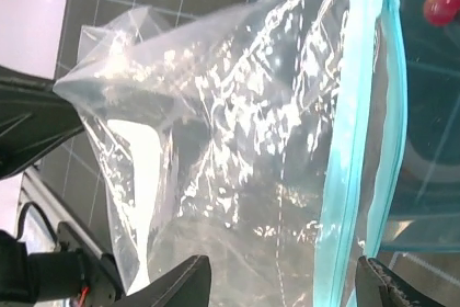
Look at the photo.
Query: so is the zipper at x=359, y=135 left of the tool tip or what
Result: No
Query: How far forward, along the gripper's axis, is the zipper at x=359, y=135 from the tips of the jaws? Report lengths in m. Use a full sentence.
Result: The remaining forward travel before the fingers are even with the zipper at x=359, y=135 is 0.025 m.
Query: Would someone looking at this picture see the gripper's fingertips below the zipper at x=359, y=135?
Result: Yes.
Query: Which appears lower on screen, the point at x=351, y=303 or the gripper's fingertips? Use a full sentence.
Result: In the picture, the point at x=351, y=303 appears lower than the gripper's fingertips.
